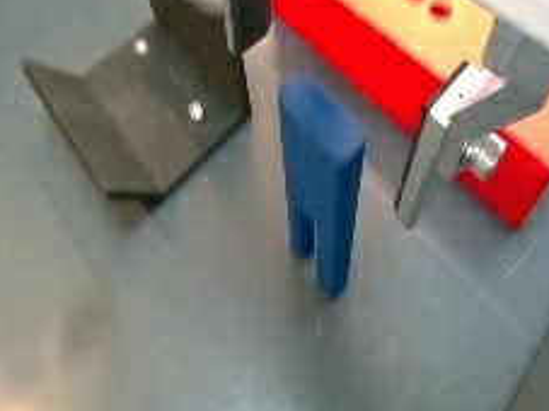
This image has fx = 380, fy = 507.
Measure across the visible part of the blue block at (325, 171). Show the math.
Physical span ≈ 9.9 cm
Edge pixels: (319, 86), (335, 296)
Apparent span = √((335 - 319)² + (296 - 86)²) = 211 px
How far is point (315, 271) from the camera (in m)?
0.23
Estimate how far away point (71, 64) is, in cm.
31.2
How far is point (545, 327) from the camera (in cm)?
20.6
